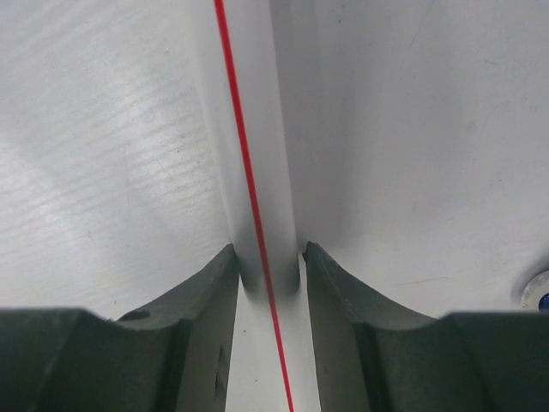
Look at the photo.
The surface at (327, 83) is how far from the surface at (122, 125)?
a. 3.0 inches b. 6.4 inches

a

How far from the surface at (522, 129) is the surface at (80, 264)?
a. 11.5 inches b. 5.2 inches c. 7.7 inches d. 17.2 inches

c

what is distance of the surface at (485, 177) to the camera
a. 5.5 inches b. 10.2 inches

a

Between the surface at (485, 177) and the surface at (220, 223), what's the distance?
a. 4.5 inches b. 2.8 inches

a

Give the depth of the surface at (80, 264) relative to the camera.
a. 2.9 inches b. 6.0 inches c. 4.2 inches d. 8.7 inches

b

How much distance separates the camera from the surface at (353, 228)?
a. 3.4 inches b. 5.9 inches

b

